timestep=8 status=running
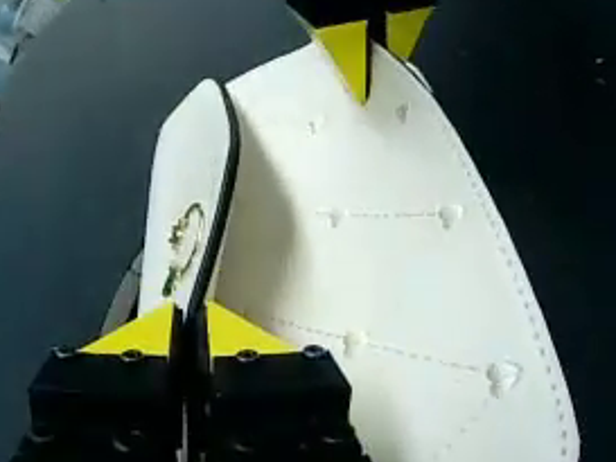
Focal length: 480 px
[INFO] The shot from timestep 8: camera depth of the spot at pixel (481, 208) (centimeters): 12.6
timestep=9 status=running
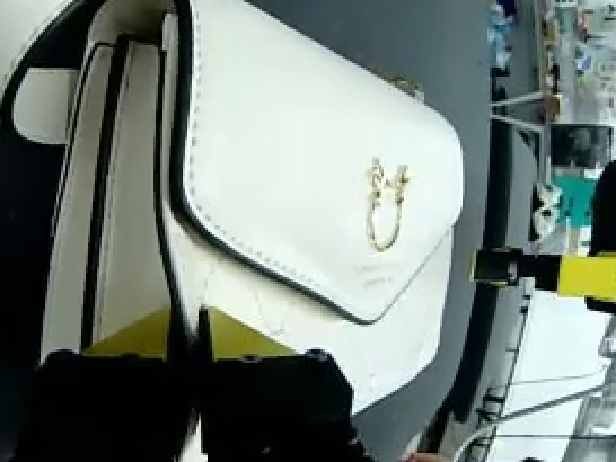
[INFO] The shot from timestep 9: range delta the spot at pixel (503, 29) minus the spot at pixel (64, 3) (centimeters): 356.0
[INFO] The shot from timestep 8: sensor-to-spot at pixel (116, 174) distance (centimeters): 32.0
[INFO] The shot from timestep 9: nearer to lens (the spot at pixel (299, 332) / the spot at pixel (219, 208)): spot at pixel (219, 208)
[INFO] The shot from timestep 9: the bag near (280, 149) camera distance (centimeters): 11.1
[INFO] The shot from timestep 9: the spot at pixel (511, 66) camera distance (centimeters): 436.6
